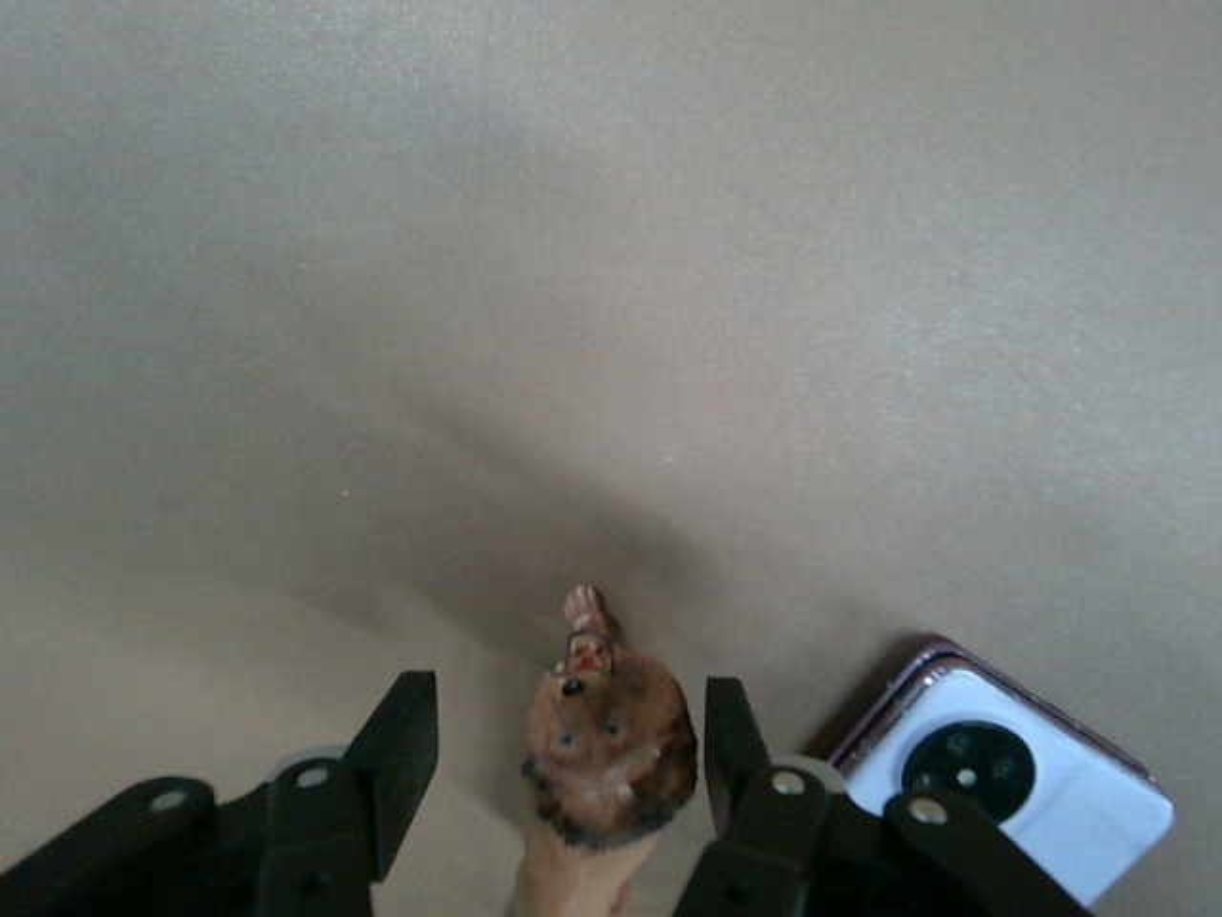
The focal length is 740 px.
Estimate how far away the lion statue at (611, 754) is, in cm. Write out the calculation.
Real size: about 3.0 cm
Edge pixels: (525, 748), (698, 761)
Apparent size = sqrt((698 - 525)^2 + (761 - 748)^2) = 173 px
Depth = focal length * real size / apparent size = 740 * 3.0 / 173 = 12.8 cm
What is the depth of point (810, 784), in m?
0.115
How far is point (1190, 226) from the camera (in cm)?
15.8
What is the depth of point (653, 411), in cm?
17.5
